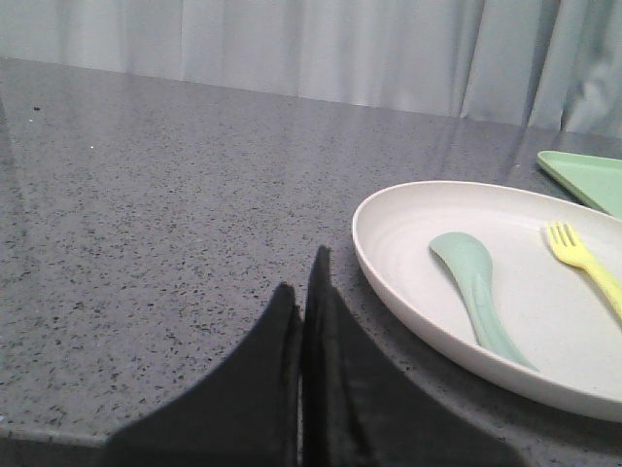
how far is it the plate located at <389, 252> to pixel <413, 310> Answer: Looks like 9.5 cm.
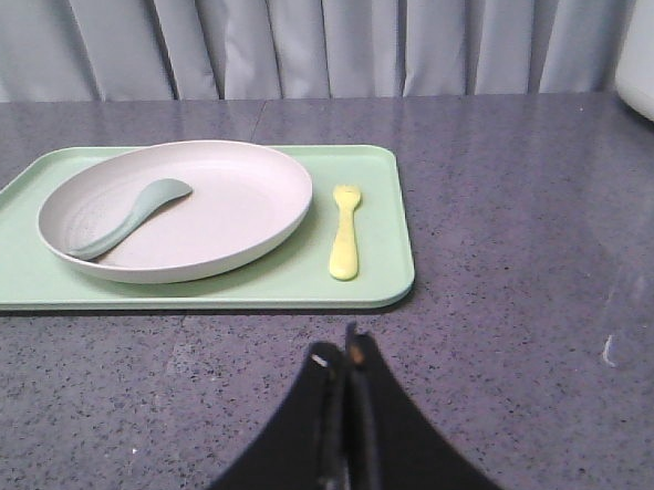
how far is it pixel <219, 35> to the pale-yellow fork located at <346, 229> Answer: Looks like 42.5 cm.
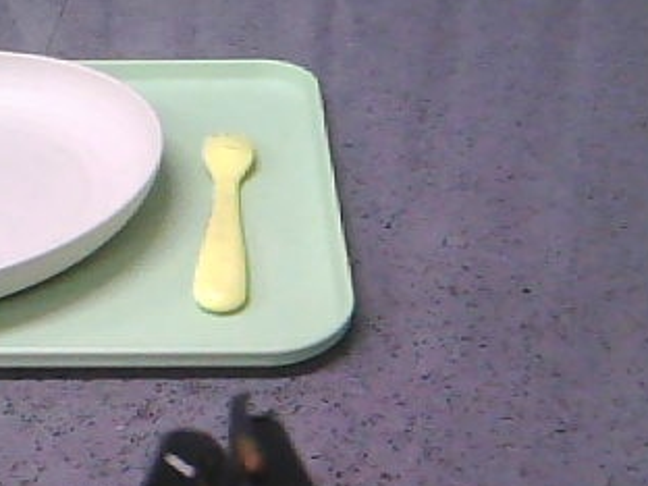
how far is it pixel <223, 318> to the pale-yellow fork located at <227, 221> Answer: Looks like 6.6 cm.
